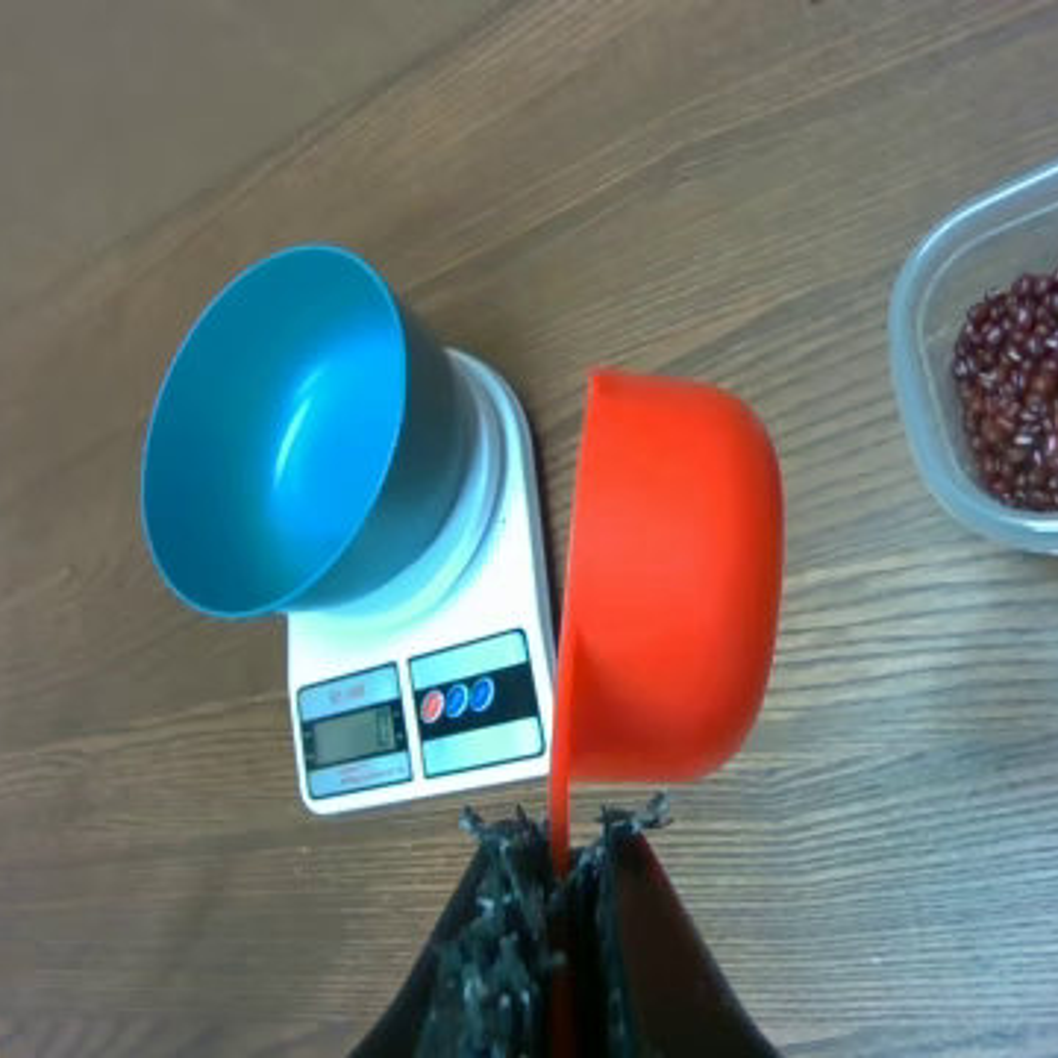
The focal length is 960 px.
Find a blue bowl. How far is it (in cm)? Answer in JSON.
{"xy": [315, 412], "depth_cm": 48.1}
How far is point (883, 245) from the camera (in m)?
0.391
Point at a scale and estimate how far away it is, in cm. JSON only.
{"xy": [418, 665], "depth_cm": 43.9}
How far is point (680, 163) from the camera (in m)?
0.456
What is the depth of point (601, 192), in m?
0.479
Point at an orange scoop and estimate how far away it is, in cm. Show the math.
Position in the image: (674, 553)
Opposite edges: (564, 620), (772, 640)
Apparent span = √((772 − 564)² + (640 − 620)²) = 209 px
Real span ≈ 2.2 cm
Depth = focal length × real span / apparent span = 960 × 2.2 / 209 = 10.1 cm
